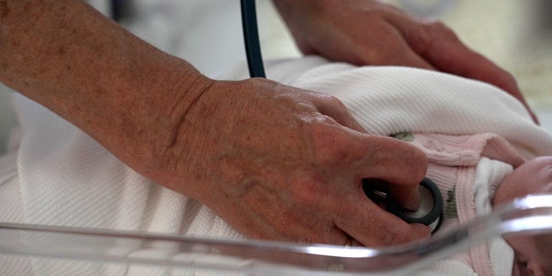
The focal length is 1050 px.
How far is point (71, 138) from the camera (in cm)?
53.5
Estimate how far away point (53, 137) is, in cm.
54.3
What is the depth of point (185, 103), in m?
0.471
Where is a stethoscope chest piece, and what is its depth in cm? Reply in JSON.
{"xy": [406, 215], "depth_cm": 47.7}
